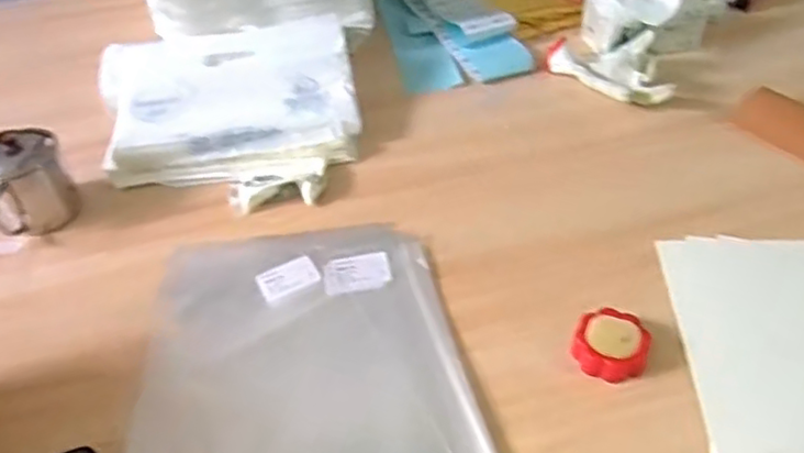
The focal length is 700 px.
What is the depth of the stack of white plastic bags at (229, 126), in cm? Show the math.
Edge pixels: (104, 104), (358, 105)
Physical span ≈ 31.8 cm
Span in the image = √((358 - 104)² + (105 - 104)²) = 254 px
Distance = focal length × physical span / span in the image = 700 × 31.8 / 254 = 87.6 cm
